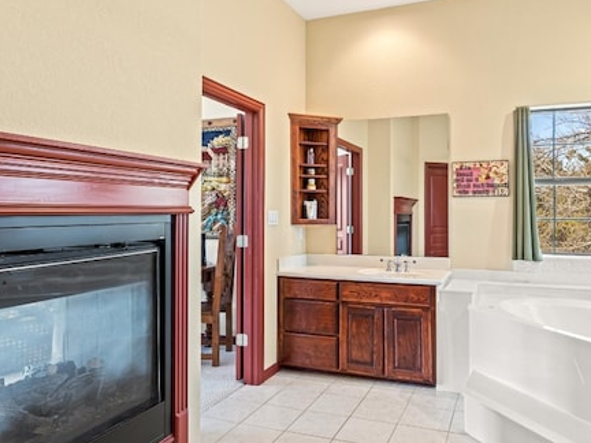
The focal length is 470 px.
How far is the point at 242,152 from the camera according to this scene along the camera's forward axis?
11.9 ft

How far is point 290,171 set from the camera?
13.3 feet

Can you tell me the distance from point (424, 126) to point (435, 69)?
48 cm

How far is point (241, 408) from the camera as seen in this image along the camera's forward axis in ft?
10.4

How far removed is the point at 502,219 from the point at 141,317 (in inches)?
110

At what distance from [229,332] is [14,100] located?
120 inches

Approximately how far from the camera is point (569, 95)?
3.41 m

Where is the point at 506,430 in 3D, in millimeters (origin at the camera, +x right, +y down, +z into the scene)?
(1086, 1070, 2347)

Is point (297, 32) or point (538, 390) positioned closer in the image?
point (538, 390)

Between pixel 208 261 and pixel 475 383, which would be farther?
pixel 208 261

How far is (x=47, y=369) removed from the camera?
1.63m

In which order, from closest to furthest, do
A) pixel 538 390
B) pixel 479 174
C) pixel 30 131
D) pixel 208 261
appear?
pixel 30 131, pixel 538 390, pixel 479 174, pixel 208 261

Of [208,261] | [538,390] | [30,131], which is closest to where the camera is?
[30,131]

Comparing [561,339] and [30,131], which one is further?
[561,339]

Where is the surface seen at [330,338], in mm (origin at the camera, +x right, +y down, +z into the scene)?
(281, 915, 3700)

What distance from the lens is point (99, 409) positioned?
1.81m

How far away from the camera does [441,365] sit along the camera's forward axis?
332 cm

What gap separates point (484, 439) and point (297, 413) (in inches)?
45.4

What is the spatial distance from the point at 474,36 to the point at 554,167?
48.7 inches

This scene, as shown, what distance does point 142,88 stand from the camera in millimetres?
1958

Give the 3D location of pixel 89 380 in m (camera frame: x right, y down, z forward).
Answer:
(-0.74, 0.57, 1.78)

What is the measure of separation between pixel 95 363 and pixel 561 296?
297 cm

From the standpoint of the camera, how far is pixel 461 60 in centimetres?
376
